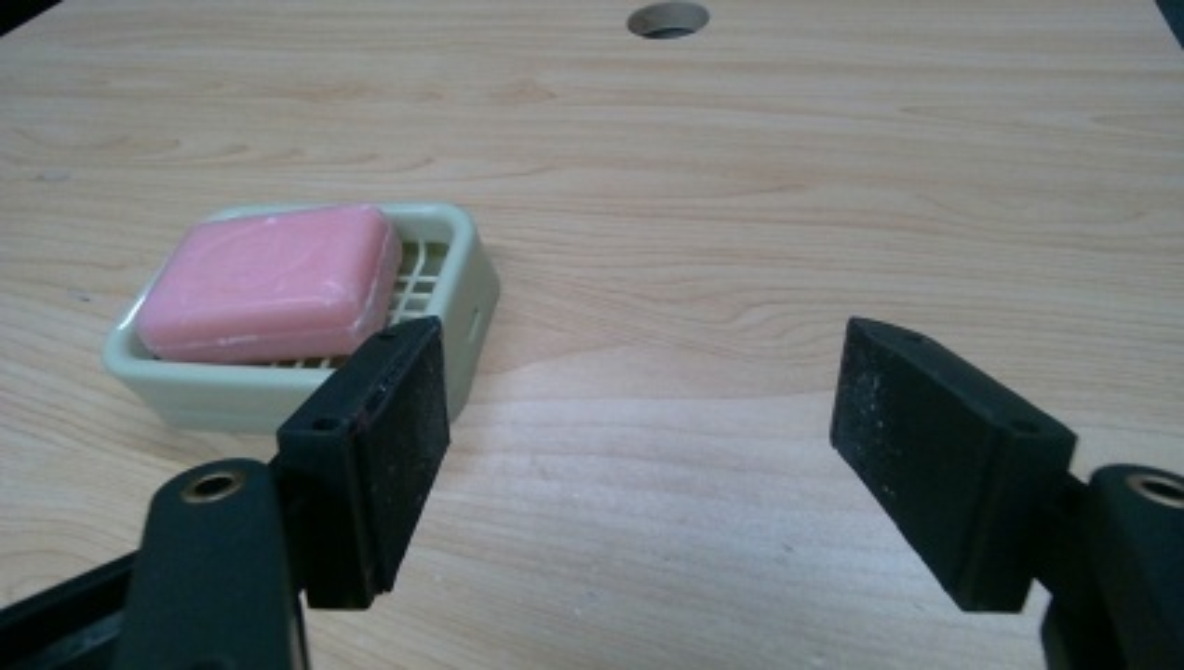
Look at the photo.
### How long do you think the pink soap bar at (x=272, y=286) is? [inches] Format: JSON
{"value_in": 3}

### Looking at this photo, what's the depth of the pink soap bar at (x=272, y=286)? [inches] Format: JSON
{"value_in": 8}

